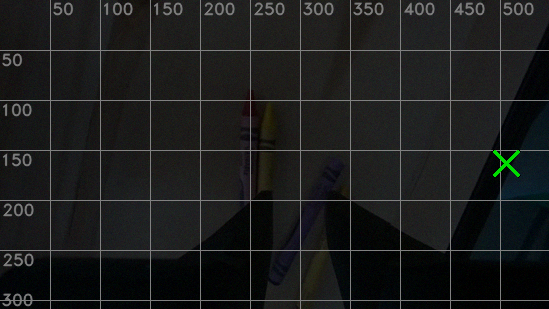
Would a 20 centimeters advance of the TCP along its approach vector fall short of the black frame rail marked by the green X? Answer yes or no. no
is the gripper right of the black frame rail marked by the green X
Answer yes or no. no
